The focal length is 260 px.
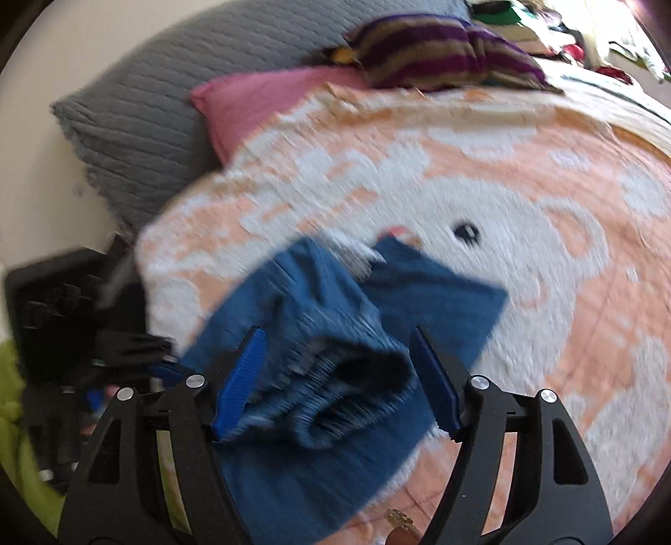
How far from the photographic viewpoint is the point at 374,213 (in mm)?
285

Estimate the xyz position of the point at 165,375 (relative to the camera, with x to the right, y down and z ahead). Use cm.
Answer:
(-11.3, 7.2, 13.5)

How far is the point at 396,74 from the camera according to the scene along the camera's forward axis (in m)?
0.494

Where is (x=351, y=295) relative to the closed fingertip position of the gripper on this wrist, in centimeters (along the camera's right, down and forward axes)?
(0.9, -1.9, 2.8)

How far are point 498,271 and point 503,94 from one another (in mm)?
565

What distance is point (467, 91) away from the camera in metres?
0.432

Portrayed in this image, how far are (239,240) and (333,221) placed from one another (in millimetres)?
140

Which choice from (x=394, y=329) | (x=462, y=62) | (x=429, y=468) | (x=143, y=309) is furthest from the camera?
(x=462, y=62)

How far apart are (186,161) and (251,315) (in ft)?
2.265

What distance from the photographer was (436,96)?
1.481 ft

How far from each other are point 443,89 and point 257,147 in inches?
18.89

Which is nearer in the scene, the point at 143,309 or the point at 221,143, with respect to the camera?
the point at 143,309

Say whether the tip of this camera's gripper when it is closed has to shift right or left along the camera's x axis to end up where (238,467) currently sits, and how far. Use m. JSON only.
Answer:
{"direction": "left", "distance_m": 0.065}

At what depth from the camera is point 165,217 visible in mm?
507

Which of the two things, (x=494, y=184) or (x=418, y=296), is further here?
(x=494, y=184)

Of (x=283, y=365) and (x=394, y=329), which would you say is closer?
(x=283, y=365)

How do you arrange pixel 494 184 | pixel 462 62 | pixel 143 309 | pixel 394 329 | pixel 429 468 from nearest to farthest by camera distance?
pixel 429 468, pixel 394 329, pixel 494 184, pixel 143 309, pixel 462 62

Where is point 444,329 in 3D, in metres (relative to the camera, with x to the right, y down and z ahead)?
(0.068, 0.038, 0.146)

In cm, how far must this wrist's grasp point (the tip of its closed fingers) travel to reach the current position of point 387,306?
5.4

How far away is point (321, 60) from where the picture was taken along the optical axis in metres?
0.672

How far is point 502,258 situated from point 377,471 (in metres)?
0.187

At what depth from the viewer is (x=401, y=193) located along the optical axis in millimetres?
293

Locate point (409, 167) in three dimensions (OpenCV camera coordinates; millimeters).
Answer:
(104, -139, 328)

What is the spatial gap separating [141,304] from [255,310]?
12.92 inches

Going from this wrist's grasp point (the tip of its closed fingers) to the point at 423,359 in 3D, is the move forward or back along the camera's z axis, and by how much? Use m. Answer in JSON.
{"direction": "back", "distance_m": 0.037}

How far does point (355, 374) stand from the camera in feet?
0.400

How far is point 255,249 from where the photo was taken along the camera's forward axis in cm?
31.4
